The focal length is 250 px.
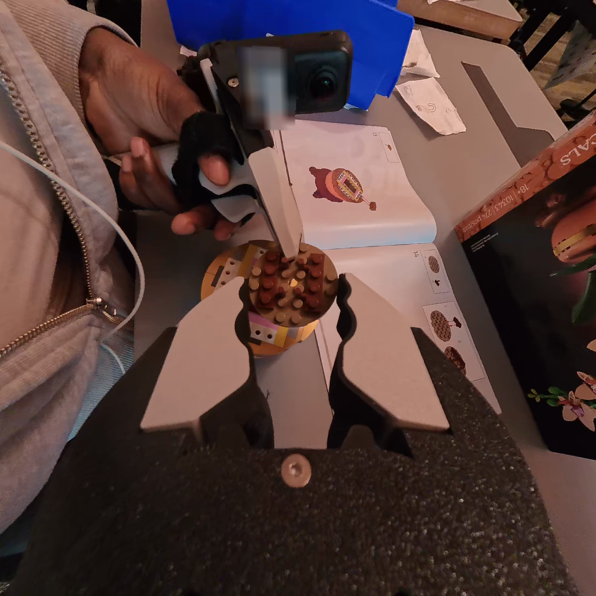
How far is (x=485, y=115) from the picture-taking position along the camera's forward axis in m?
0.448

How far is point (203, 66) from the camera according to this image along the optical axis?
14.9 centimetres

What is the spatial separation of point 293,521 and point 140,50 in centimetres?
22.5

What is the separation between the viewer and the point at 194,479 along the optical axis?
1.89 inches

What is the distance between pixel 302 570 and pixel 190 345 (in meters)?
0.063

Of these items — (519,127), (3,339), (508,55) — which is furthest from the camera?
(508,55)

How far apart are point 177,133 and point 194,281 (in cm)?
11.8

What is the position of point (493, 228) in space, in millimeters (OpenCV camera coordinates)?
(221, -79, 282)

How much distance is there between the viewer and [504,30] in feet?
1.825

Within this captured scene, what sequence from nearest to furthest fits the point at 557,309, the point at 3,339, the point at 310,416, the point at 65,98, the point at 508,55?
the point at 3,339, the point at 65,98, the point at 310,416, the point at 557,309, the point at 508,55

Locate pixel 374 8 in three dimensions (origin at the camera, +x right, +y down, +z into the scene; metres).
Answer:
(0.080, -0.303, 0.262)

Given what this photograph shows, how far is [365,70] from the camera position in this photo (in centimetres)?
31.6

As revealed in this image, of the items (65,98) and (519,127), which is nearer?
(65,98)

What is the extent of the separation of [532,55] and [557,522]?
2.660 meters

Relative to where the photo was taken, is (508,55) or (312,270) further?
(508,55)

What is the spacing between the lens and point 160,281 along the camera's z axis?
22.1cm

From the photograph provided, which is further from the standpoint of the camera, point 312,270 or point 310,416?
point 310,416

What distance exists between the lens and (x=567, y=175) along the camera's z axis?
21.9 centimetres

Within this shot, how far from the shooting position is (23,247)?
116 millimetres

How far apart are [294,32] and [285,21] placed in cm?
1.3

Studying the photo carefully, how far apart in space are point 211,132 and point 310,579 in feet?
0.523

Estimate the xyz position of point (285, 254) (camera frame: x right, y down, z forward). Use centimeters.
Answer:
(-0.7, -2.3, 13.5)

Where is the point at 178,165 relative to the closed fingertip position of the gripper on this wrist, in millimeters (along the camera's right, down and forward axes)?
(-70, -69, 6)

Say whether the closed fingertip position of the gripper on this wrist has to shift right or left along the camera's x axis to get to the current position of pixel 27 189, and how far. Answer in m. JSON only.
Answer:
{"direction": "left", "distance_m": 0.128}

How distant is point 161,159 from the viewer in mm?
160

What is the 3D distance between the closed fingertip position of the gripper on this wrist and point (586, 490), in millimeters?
360

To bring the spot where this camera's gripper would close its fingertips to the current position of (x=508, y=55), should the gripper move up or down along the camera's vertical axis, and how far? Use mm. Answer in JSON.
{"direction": "up", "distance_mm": 532}
